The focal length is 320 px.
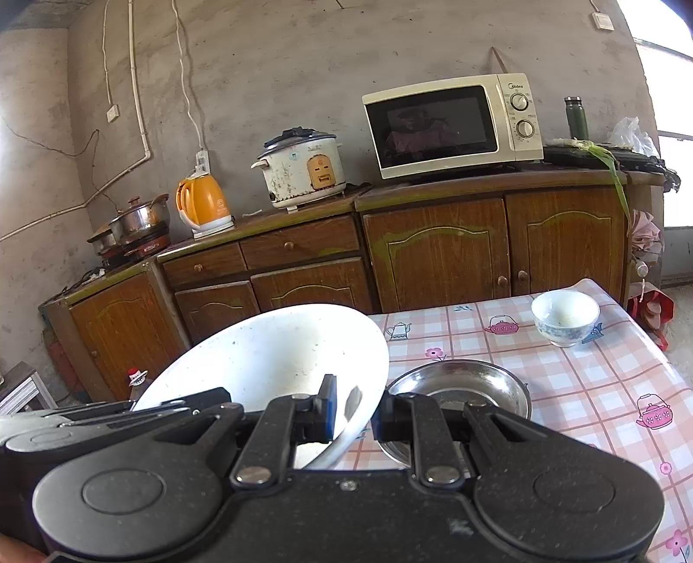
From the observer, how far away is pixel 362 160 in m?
1.190

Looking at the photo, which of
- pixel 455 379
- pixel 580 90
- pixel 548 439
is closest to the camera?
pixel 548 439

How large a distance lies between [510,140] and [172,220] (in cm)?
136.4

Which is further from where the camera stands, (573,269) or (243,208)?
(243,208)

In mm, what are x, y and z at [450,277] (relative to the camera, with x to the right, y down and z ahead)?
(270, -69, 816)

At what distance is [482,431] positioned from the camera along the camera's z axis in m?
0.071

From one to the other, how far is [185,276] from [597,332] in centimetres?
118.7

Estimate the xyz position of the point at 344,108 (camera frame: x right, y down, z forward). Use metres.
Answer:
(-0.012, -0.771, 1.112)

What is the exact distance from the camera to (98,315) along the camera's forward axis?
0.951 metres

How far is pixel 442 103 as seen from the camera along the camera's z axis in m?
0.691

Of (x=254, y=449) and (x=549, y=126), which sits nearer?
(x=254, y=449)

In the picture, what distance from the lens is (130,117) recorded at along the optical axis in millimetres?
1300

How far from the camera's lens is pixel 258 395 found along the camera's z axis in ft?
0.604

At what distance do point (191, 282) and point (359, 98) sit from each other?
3.091 ft

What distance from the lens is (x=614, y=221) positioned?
616 millimetres

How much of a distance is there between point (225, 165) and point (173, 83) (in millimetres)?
598

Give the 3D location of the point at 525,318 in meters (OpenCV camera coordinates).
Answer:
(0.352, 0.029, 0.570)

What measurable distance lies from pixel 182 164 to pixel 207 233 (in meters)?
0.630

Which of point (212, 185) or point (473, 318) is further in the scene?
point (212, 185)

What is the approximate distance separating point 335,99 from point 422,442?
1335mm

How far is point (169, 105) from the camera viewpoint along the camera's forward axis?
4.062 ft

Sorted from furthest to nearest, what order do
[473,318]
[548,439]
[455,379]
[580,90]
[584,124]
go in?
[580,90], [584,124], [473,318], [455,379], [548,439]

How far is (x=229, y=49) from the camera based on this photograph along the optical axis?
1.061 m
